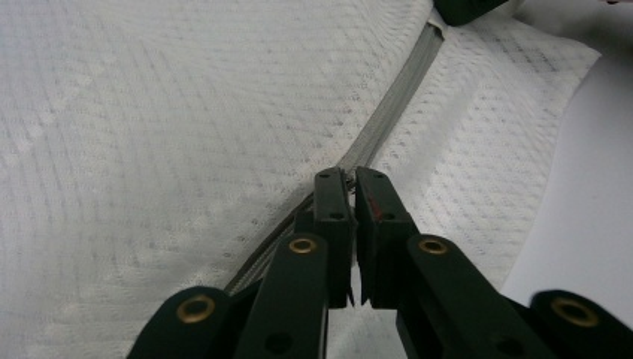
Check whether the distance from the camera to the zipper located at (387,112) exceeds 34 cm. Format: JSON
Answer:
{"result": false}
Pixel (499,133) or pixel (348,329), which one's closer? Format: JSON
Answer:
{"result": "pixel (348,329)"}
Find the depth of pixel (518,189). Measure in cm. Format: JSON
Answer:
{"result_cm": 15.8}
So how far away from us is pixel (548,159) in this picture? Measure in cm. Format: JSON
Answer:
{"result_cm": 16.5}
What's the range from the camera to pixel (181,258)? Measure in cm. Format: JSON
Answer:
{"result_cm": 11.4}
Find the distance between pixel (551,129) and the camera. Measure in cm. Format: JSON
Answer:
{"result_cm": 16.9}
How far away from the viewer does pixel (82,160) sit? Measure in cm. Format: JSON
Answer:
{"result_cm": 13.5}
